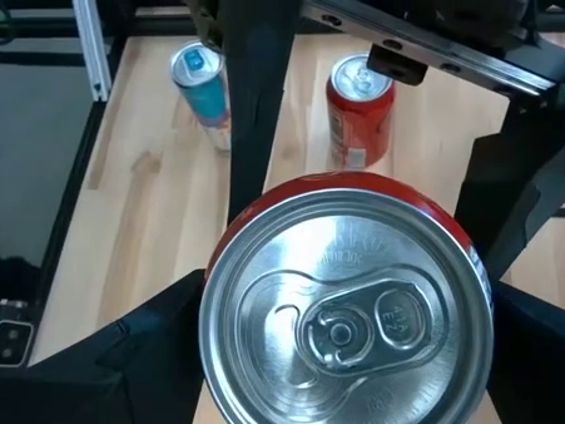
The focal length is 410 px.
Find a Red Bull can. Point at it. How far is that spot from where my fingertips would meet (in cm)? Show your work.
Where the fingertips would meet: at (349, 293), depth ≈ 10.9 cm
Red Bull can: at (196, 63), depth ≈ 37.6 cm
Forward = object depth - fingertip depth = 37.6 - 10.9 = 26.7 cm
Right of the fingertips ≈ -11.6 cm
Down from the fingertips ≈ -16.6 cm
Distance = √(forward² + right² + down²) = √(26.7² + (-11.6)² + (-16.6)²) = 33.5 cm
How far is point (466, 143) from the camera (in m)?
0.468
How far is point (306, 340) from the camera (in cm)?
7.7
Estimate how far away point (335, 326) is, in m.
0.077
